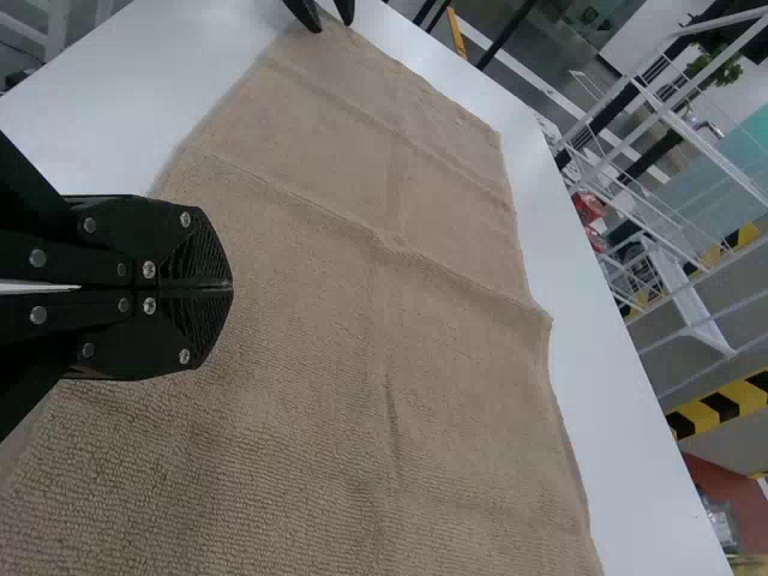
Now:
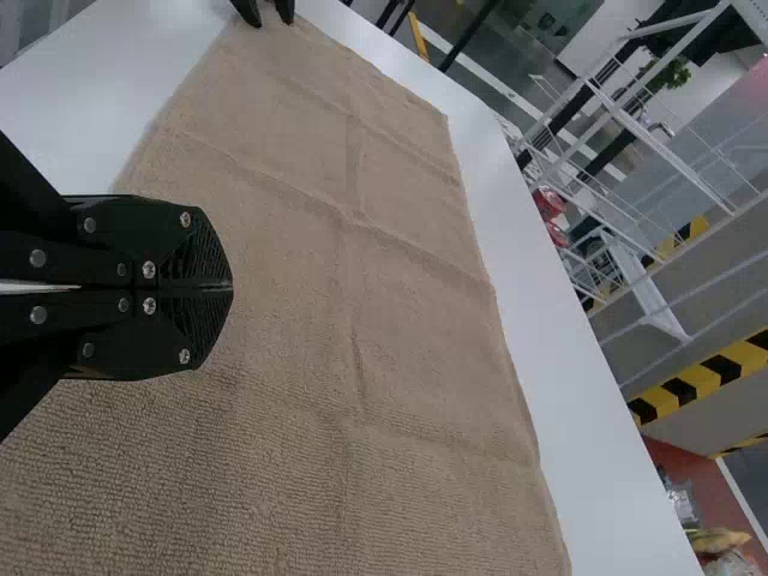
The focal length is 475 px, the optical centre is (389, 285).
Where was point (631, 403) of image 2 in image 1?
[669, 417]
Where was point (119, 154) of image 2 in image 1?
[142, 179]
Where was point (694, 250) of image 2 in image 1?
[742, 260]
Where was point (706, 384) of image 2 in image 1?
[749, 402]
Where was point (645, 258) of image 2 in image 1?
[687, 265]
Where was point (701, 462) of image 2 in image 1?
[741, 481]
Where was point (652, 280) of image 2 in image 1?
[695, 289]
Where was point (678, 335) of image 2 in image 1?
[721, 348]
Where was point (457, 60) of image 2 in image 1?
[497, 57]
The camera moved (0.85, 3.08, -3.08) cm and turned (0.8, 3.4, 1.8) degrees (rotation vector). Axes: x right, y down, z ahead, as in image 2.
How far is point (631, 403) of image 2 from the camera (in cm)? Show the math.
In image 1: (669, 417)
Lens distortion: small
Corrected for the turn = (669, 417) rotated by (-0.8, -3.4, -1.8) degrees = (637, 412)
Shift in y = 412 - 403 = 9 px, too small to triangulate
Estimated depth: about 216.4 cm
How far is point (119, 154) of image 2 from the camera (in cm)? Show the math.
In image 1: (142, 179)
Lens distortion: small
Corrected for the turn = (142, 179) rotated by (-0.8, -3.4, -1.8) degrees = (103, 191)
Shift in y = 191 - 154 = 37 px
Pixels from centre = 191 - 285 = -94 px
Depth = (focal length * move down - pixels from centre * move ahead) / shift = (475 * 3.08 - (-94) * (-3.08)) / 37 = (1463 - 289.52) / 37 = 1173.48 / 37 = 31.7 cm
